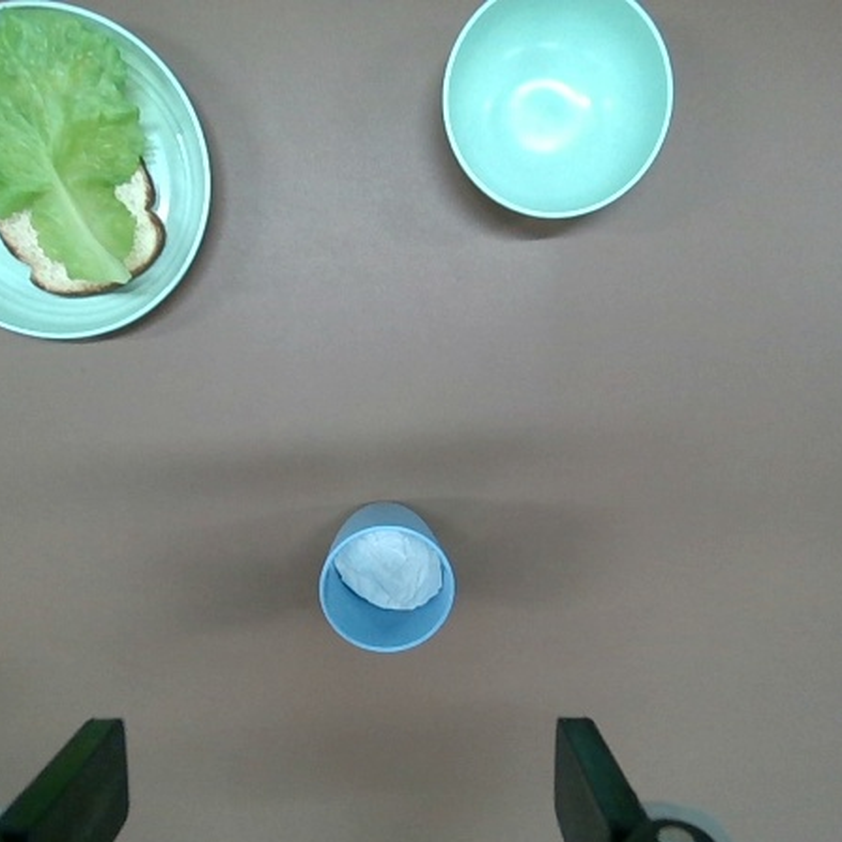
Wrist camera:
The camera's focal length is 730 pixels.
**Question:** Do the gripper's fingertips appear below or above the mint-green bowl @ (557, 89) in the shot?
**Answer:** below

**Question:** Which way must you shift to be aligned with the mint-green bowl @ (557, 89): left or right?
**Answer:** right

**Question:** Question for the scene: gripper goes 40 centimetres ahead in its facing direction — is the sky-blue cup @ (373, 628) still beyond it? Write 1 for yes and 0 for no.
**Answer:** 0

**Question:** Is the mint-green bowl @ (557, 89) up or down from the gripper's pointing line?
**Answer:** up

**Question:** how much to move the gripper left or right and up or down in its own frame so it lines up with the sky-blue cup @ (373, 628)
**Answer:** left by 0.1 centimetres, down by 7.2 centimetres

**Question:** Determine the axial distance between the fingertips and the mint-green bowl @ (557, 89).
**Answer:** 32.6 centimetres

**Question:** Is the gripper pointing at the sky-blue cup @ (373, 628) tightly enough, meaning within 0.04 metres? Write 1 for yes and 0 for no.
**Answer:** 0

